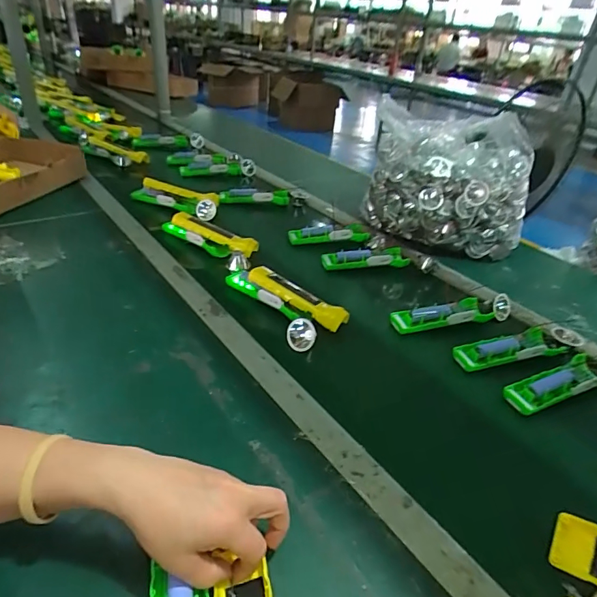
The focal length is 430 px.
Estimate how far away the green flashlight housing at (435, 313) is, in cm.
67.0
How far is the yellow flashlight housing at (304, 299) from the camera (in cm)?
65.3
